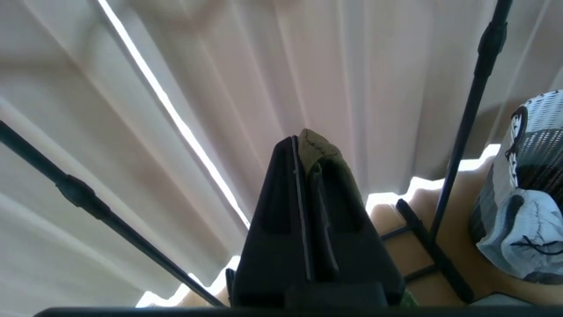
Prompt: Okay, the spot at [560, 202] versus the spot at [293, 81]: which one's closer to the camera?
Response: spot at [293, 81]

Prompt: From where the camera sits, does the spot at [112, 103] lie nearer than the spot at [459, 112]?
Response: Yes.

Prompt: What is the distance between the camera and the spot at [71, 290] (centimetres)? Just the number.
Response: 98.6

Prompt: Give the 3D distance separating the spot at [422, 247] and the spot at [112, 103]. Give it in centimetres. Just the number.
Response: 107.6

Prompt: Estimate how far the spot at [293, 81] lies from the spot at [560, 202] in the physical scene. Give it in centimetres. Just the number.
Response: 105.9

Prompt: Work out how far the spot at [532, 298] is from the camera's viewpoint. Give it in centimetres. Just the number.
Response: 87.0

